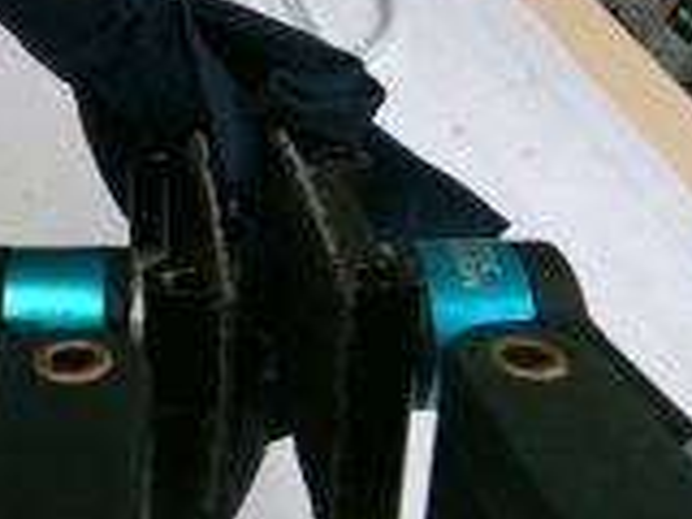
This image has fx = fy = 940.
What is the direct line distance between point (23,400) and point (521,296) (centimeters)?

Roughly 4.3 cm in a straight line.

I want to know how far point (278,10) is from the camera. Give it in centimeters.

Close to 43.6 cm.

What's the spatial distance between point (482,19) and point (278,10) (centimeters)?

approx 10.8 cm

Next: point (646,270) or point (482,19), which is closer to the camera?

Pretty sure it's point (646,270).

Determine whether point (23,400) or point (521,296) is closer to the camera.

The closer one is point (23,400).

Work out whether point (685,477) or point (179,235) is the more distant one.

Point (179,235) is the more distant one.

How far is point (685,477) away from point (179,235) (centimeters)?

Looks like 4.4 cm.

